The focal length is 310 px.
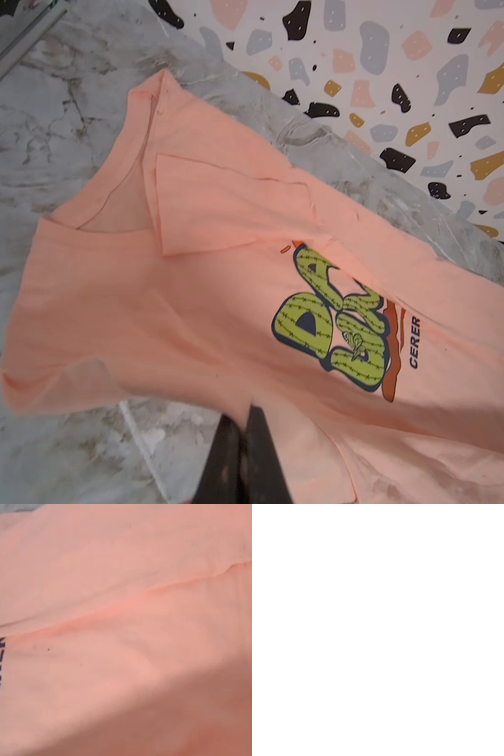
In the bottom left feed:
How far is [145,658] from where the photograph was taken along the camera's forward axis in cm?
22.9

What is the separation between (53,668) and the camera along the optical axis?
0.275 m

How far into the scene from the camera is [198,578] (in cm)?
22.2

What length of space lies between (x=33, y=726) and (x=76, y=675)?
0.050 metres

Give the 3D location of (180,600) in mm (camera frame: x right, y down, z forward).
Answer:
(40, -19, 227)

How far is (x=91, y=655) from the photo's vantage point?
0.257 meters

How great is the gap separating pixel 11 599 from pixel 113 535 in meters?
0.113

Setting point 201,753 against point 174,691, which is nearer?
point 201,753

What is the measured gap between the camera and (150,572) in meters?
0.249

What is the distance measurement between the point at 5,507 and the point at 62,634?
0.165m

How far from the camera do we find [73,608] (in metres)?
0.284

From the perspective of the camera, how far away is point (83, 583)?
287mm

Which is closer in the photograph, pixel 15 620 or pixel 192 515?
pixel 192 515

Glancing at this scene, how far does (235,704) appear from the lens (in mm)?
180

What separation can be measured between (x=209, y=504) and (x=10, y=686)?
210mm

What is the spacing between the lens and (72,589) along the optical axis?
29.1cm

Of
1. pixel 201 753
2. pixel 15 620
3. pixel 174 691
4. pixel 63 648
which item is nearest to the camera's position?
pixel 201 753

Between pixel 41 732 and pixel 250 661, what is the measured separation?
0.168 m

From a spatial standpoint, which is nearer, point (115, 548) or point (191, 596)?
point (191, 596)

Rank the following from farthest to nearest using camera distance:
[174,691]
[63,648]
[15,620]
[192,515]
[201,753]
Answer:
1. [15,620]
2. [63,648]
3. [192,515]
4. [174,691]
5. [201,753]

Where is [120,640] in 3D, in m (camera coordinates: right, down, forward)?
(-0.002, 0.008, 0.246)

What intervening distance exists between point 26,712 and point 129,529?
158 mm

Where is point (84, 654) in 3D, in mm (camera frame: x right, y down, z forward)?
(-29, 19, 262)
